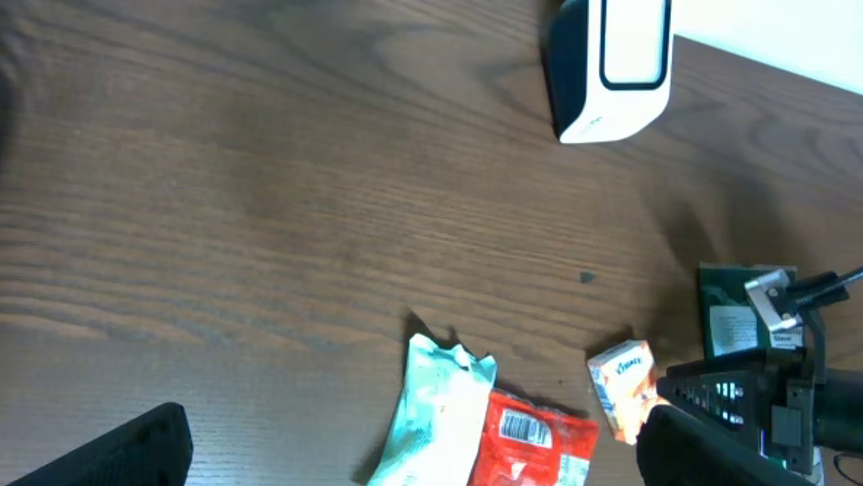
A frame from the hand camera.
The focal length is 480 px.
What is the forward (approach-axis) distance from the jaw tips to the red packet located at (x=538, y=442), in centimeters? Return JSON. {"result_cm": 19.6}
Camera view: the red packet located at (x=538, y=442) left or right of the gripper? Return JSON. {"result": "right"}
